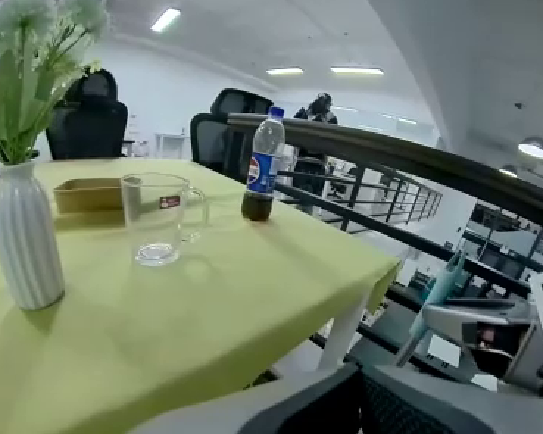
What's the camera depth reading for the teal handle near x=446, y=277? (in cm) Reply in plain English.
Its depth is about 17.4 cm.

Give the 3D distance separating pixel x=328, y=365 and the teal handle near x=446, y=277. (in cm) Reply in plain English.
Somewhere around 49.3 cm.

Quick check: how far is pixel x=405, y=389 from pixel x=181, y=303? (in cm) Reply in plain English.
Close to 21.7 cm.

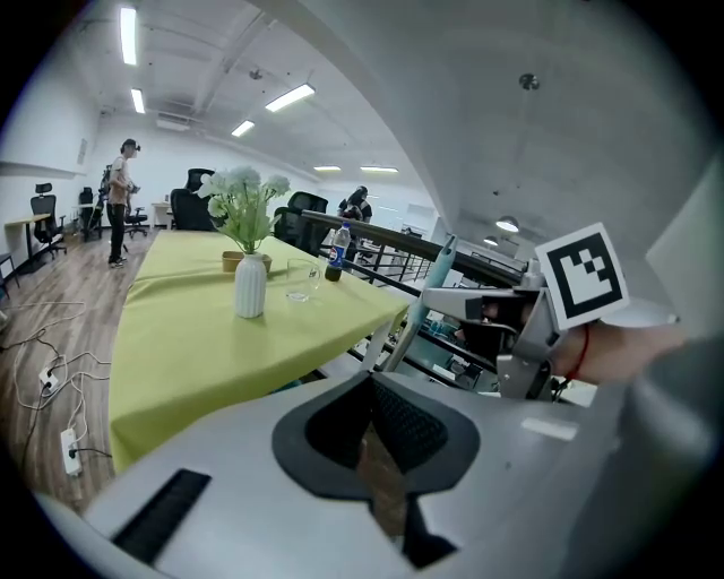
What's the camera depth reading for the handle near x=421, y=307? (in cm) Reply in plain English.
Its depth is about 20.5 cm.

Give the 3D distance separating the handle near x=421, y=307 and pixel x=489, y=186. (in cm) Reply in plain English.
Somewhere around 434.3 cm.

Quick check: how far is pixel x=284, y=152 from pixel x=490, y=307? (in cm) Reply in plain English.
Close to 654.8 cm.

